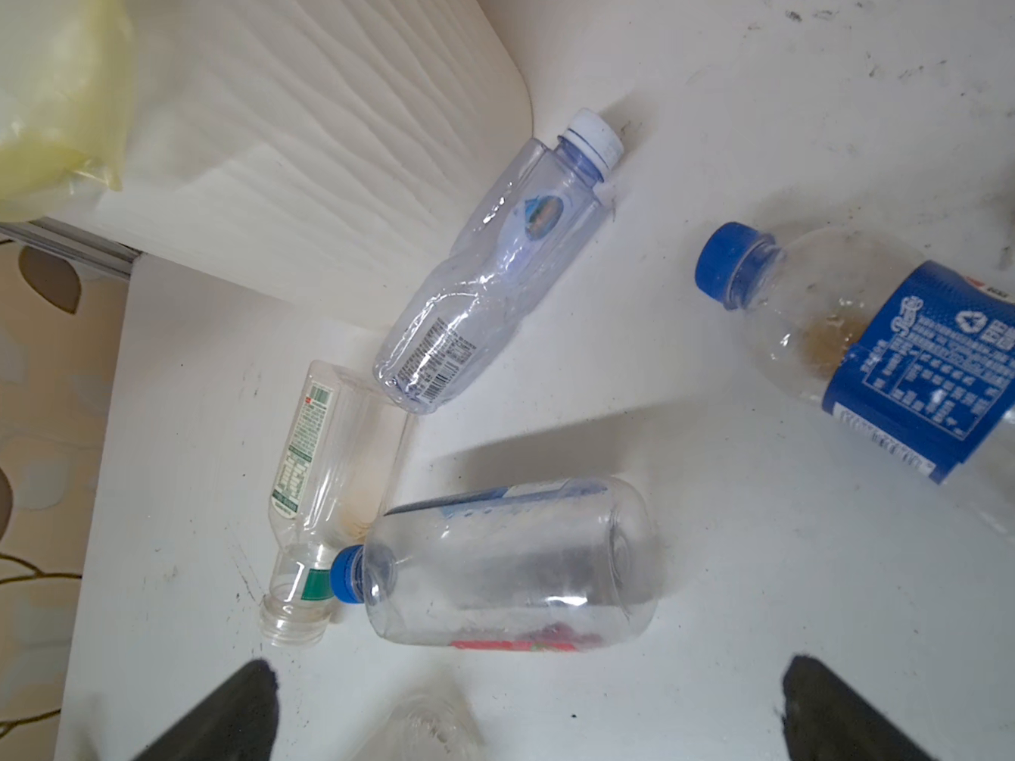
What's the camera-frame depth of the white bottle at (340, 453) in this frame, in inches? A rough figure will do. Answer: 12
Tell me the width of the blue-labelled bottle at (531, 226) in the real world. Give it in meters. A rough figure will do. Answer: 0.06
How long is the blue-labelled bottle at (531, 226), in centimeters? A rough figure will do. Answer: 18
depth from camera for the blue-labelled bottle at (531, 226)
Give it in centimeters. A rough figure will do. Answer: 27
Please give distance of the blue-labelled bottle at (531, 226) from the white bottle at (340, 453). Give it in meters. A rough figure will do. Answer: 0.17
